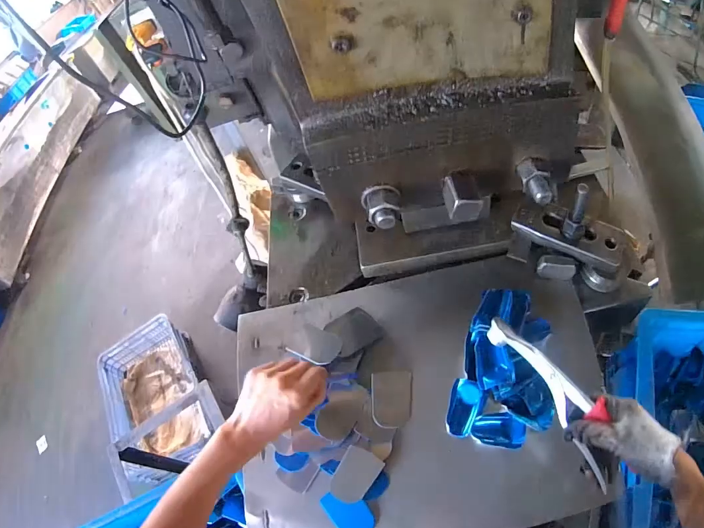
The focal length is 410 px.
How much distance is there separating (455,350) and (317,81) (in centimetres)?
34.9

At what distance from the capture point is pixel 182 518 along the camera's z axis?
0.286 m

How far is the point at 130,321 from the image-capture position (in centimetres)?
172.5

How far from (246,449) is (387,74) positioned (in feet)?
1.157

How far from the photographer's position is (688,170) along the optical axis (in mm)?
1218

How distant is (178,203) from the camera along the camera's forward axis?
2133 millimetres

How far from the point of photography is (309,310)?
0.564 metres

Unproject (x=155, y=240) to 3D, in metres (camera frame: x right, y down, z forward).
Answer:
(-1.035, -0.135, 1.992)

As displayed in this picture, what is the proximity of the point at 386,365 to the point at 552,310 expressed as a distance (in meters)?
0.232

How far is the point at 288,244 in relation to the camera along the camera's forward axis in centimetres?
63.5

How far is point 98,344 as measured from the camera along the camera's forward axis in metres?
1.739

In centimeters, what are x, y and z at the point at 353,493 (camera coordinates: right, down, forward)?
(0.6, 26.3, 41.9)

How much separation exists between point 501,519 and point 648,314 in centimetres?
32.2

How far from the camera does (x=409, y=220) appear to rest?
21.15 inches

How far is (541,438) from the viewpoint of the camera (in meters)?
0.406

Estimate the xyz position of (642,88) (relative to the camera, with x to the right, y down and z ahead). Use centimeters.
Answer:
(125.5, -76.3, 130.1)
